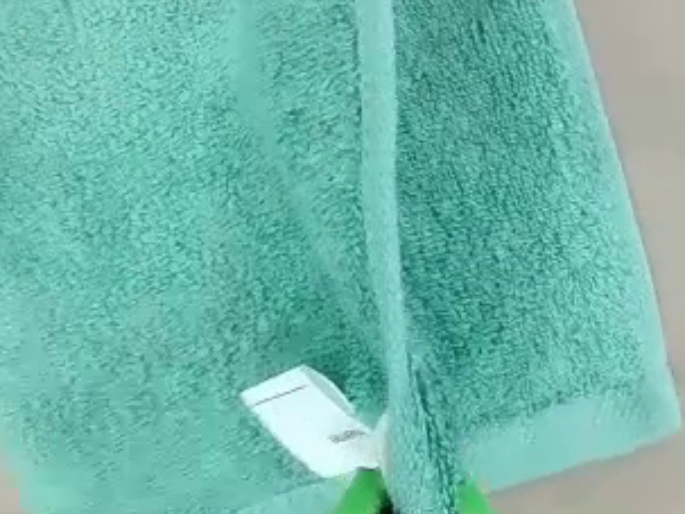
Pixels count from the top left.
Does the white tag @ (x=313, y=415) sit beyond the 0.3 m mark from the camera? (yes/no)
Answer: No
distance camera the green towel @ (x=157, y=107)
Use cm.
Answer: 19.9 cm
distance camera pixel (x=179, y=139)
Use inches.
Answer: 7.9 in
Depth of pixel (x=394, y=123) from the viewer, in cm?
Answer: 19.0 cm
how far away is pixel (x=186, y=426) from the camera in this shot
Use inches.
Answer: 8.4 in
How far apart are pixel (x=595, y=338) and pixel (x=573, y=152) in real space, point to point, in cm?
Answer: 4.7 cm
